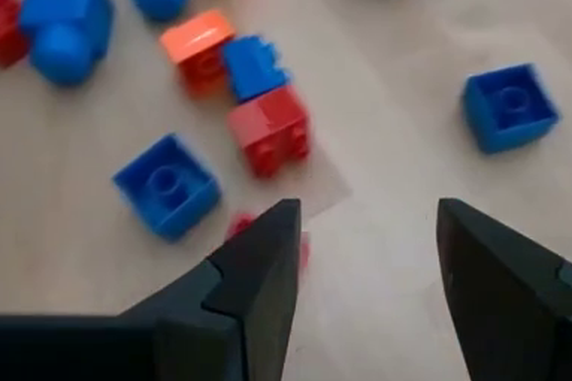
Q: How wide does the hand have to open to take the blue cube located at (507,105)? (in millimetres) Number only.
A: 36
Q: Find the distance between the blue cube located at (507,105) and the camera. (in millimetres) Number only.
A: 226
